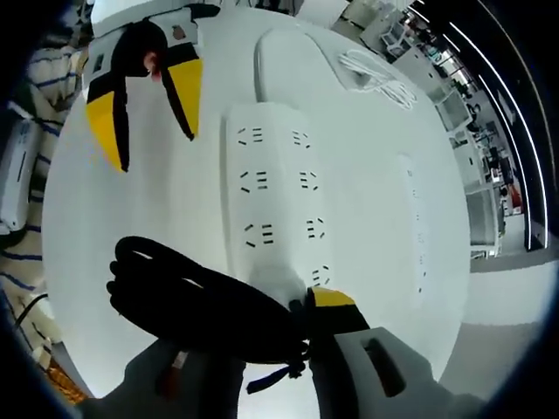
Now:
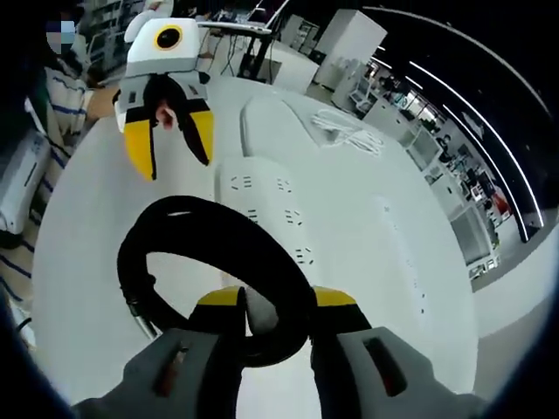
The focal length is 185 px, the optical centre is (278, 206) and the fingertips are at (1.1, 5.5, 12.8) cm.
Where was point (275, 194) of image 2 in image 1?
[290, 151]
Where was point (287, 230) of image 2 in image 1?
[300, 198]
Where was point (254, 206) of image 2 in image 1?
[264, 167]
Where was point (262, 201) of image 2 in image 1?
[274, 160]
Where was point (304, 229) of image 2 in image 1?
[319, 195]
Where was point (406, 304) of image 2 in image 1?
[408, 282]
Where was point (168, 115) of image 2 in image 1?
[156, 64]
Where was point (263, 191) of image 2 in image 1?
[276, 147]
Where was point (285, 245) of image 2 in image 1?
[295, 217]
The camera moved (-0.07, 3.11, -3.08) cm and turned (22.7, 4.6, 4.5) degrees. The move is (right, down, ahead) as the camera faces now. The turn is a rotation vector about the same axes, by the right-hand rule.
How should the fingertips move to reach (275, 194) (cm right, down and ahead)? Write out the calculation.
In image 1: (290, 151)
Lens distortion: small
Corrected for the turn = (290, 151) rotated by (-22.7, -4.6, -4.5) degrees = (273, 226)
Parallax in y = 226 − 194 = 32 px
Pixels from centre = 226 − 206 = 20 px
Depth = (focal length × move down − pixels from centre × move ahead) ÷ parallax = (185 × 3.11 − 20 × (-3.08)) ÷ 32 = (575.35 − (-61.6)) ÷ 32 = 636.95 ÷ 32 = 19.9 cm
Right of the camera = (x − centre x) × depth ÷ focal length = (275 − 278) × 19.9 ÷ 185 = -0.3 cm
Down from the camera = (y − centre y) × depth ÷ focal length = (194 − 206) × 19.9 ÷ 185 = -1.3 cm
From the fingertips = (right, down, depth) − fingertips = (-0.3, -1.3, 19.9) − (1.1, 5.5, 12.8) = (-1.4, -6.8, 7.1) cm
Between the fingers? no
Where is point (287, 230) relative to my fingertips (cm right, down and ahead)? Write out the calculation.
In image 1: (300, 198)
Lens distortion: small
Corrected for the turn = (300, 198) rotated by (-22.7, -4.6, -4.5) degrees = (288, 273)
Parallax in y = 273 − 230 = 43 px
Pixels from centre = 273 − 206 = 67 px
Depth = (focal length × move down − pixels from centre × move ahead) ÷ parallax = (185 × 3.11 − 67 × (-3.08)) ÷ 43 = (575.35 − (-206.36)) ÷ 43 = 781.71 ÷ 43 = 18.2 cm
Right of the camera = (x − centre x) × depth ÷ focal length = (287 − 278) × 18.2 ÷ 185 = 0.9 cm
Down from the camera = (y − centre y) × depth ÷ focal length = (230 − 206) × 18.2 ÷ 185 = 2.4 cm
From the fingertips = (right, down, depth) − fingertips = (0.9, 2.4, 18.2) − (1.1, 5.5, 12.8) = (-0.2, -3.1, 5.4) cm
Between the fingers? no
